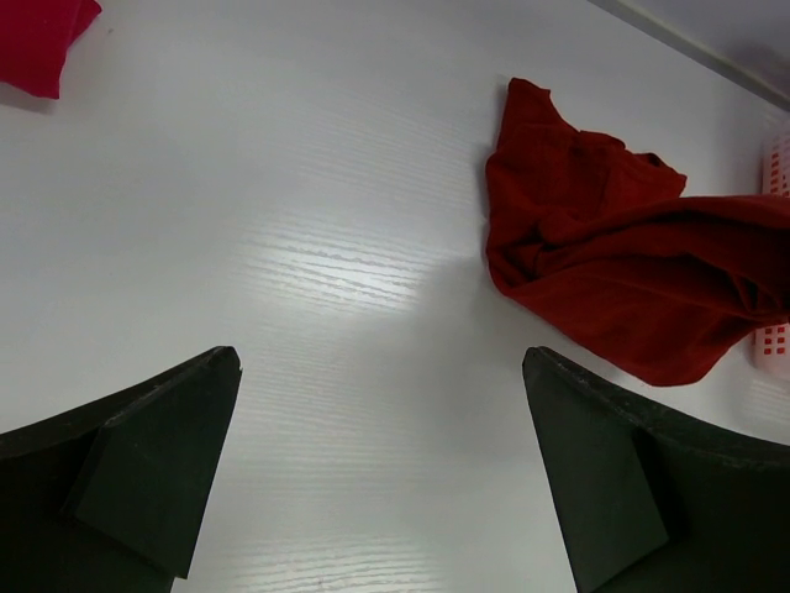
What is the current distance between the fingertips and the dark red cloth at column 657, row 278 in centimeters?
20.5 cm

